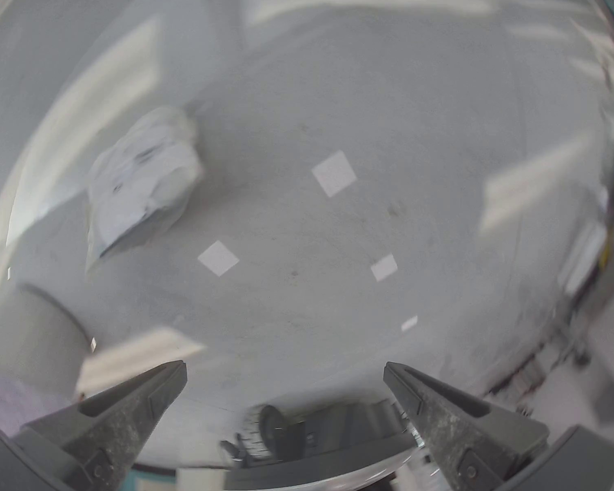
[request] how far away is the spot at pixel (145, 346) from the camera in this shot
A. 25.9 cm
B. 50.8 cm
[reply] A
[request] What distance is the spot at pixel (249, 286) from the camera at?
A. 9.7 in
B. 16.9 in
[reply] A
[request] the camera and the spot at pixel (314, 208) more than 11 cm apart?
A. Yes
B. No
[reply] A
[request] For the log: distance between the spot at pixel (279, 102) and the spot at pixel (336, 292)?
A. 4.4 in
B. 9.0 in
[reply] B
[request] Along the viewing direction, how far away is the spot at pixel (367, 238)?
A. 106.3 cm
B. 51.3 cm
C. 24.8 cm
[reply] C
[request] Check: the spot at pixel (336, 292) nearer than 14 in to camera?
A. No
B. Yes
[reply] B
